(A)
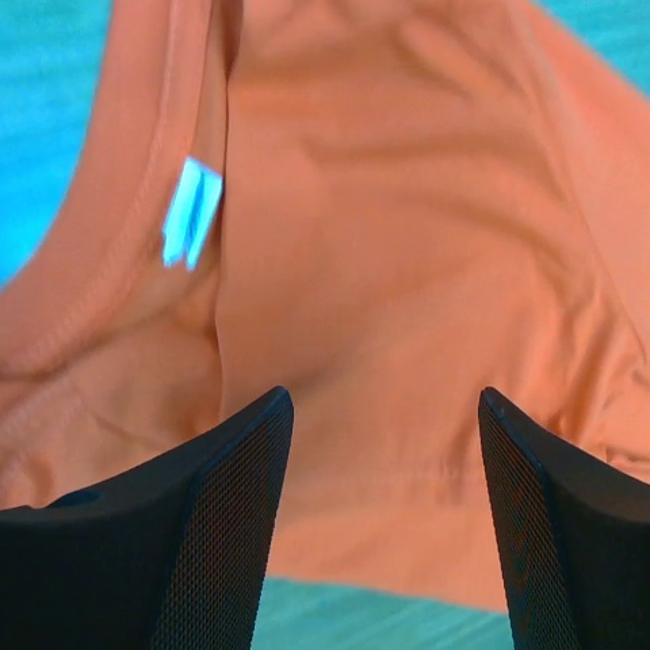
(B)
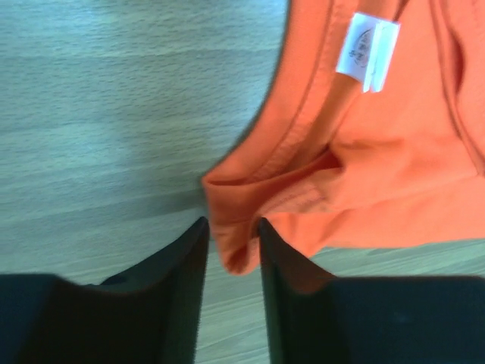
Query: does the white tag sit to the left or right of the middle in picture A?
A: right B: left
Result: B
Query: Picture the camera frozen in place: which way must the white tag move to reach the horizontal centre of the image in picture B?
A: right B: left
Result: B
